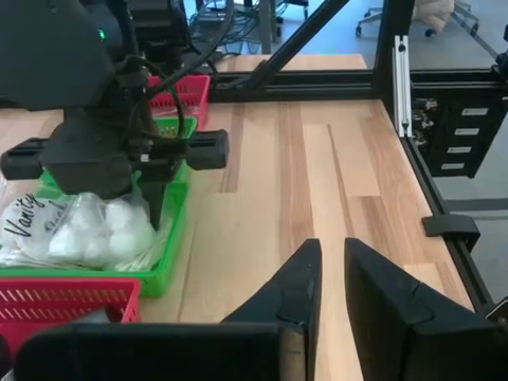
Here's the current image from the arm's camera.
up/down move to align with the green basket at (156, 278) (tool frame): Down 0.11 meters.
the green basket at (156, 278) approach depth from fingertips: 0.15 meters.
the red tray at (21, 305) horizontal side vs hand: Left.
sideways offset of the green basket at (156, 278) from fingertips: Left 0.14 meters.
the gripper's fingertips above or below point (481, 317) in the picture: Above.
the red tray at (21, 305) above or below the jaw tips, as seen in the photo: Below.
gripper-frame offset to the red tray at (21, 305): Left 0.25 meters, down 0.13 meters, forward 0.14 meters.
